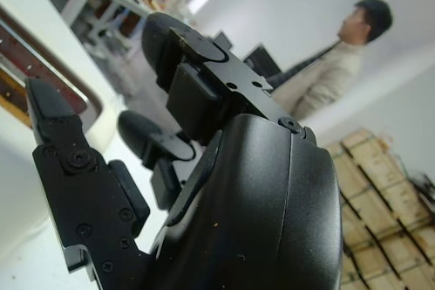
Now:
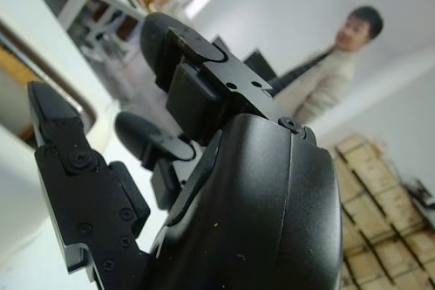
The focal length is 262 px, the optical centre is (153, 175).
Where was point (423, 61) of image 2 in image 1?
[429, 54]
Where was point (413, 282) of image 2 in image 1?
[420, 277]
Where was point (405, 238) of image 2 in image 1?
[412, 234]
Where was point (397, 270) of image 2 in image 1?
[404, 265]
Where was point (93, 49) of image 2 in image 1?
[96, 46]
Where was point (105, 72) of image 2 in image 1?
[108, 69]
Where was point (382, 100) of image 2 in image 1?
[388, 93]
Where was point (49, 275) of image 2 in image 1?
[56, 266]
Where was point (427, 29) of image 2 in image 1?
[433, 21]
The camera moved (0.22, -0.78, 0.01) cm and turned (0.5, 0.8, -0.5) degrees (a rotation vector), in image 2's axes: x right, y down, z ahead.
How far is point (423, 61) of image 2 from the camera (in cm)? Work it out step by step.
Match in image 1: (429, 54)
Lens distortion: too large to triangulate
Depth by eye: about 223.4 cm
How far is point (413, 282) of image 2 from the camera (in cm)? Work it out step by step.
Match in image 1: (420, 277)
Lens distortion: too large to triangulate
Depth by eye: about 217.6 cm
